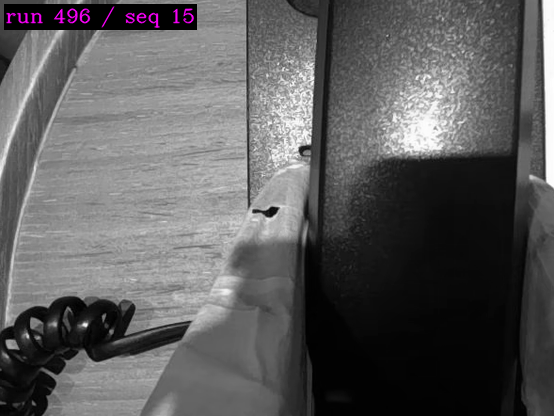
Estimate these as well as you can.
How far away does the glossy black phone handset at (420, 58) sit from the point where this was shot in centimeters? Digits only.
9.8
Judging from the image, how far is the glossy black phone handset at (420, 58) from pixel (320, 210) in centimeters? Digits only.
3.0
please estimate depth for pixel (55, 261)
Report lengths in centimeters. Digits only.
20.0
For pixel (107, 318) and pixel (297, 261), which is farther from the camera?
pixel (107, 318)
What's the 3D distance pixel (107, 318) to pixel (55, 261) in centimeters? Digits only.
3.0
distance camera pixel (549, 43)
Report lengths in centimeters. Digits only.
13.1
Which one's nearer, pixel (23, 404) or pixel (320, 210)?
pixel (320, 210)
